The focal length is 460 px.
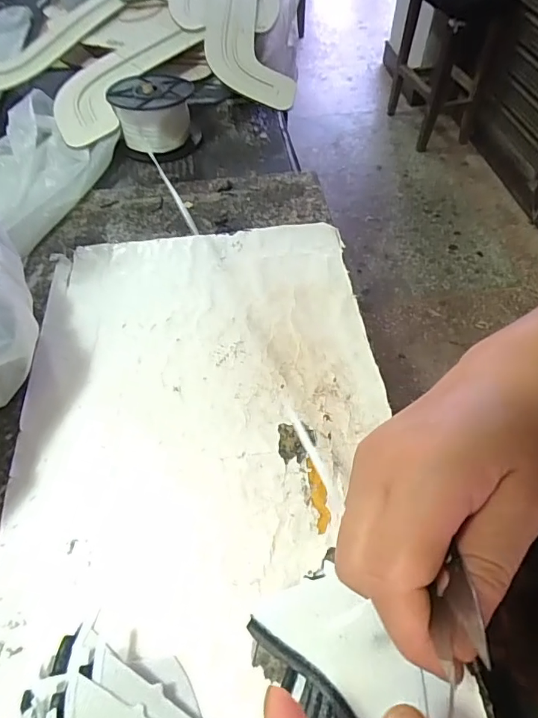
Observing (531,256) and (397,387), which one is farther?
(531,256)

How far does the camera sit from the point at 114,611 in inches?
9.84

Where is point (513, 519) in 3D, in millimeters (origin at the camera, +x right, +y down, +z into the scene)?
(87, 57, 165)

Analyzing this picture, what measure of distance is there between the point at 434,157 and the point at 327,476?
1937 mm

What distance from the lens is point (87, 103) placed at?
0.531 m

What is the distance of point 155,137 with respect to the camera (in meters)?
0.506

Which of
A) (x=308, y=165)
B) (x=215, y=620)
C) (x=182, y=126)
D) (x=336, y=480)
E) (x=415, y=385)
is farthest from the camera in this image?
(x=308, y=165)

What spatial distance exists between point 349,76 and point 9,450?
2646mm

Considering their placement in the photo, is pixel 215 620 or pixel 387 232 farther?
pixel 387 232

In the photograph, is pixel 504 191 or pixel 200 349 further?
pixel 504 191

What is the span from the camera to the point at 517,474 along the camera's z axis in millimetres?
169

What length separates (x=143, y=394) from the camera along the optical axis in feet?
1.083

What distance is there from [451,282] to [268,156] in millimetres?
1070

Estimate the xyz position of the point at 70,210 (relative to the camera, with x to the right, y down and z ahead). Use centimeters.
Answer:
(-19.6, -14.6, 45.6)

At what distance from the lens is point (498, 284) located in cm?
143.4

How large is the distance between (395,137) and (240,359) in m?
1.976

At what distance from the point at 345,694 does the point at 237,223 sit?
372 millimetres

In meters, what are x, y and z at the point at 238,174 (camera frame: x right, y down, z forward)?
(-0.033, -0.196, 0.492)

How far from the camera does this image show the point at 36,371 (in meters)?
0.345

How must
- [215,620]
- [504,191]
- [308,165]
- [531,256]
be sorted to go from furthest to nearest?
1. [308,165]
2. [504,191]
3. [531,256]
4. [215,620]

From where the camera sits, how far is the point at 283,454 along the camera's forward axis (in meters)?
0.302

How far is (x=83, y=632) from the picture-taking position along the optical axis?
24.2cm

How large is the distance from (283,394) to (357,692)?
0.575 feet
